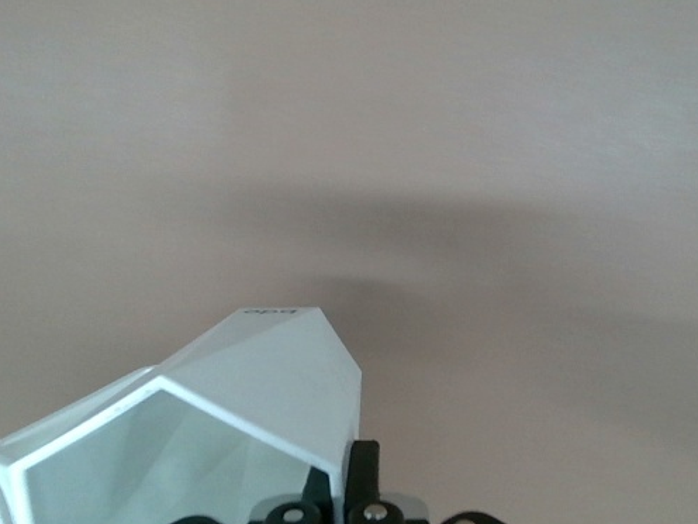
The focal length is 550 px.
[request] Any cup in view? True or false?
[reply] True.
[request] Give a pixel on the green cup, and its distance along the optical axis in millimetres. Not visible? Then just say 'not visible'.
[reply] not visible
